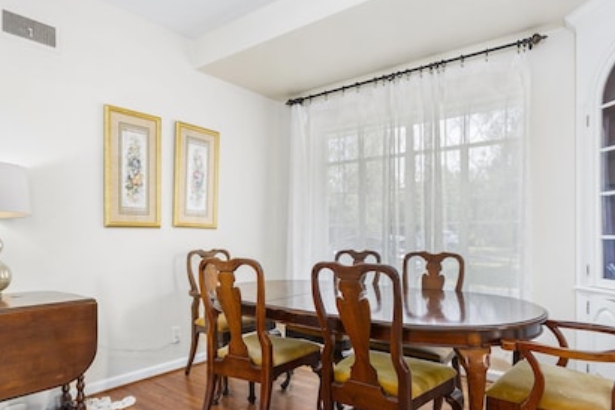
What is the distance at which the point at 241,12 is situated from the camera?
328 cm

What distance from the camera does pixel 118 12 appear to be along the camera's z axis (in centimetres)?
317

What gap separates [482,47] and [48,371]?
11.3 feet

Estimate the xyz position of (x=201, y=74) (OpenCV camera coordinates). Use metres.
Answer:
(-0.92, -1.12, 3.76)

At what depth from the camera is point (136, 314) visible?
3.16m

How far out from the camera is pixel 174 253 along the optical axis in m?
3.46

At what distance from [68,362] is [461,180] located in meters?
2.77

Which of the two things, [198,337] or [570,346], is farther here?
[198,337]

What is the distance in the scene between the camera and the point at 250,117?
13.9 feet

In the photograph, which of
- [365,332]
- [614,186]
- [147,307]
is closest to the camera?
[365,332]

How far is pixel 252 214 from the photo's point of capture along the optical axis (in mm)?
4202

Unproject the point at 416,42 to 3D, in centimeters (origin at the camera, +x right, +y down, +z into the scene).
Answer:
(80, -118, 319)

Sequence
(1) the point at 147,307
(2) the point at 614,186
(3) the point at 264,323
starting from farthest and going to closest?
1. (1) the point at 147,307
2. (2) the point at 614,186
3. (3) the point at 264,323

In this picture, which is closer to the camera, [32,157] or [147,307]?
[32,157]

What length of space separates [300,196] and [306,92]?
3.42ft

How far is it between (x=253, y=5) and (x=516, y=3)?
1752 mm

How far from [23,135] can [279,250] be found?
2.48 m

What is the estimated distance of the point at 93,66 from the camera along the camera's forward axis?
9.85ft

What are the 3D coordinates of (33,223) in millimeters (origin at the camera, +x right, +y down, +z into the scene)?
(-1691, 122, 2625)

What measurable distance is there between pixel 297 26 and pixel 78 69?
1503 mm

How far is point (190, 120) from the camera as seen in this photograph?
3.65m

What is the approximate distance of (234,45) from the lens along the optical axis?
3.37m

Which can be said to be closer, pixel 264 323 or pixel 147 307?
pixel 264 323
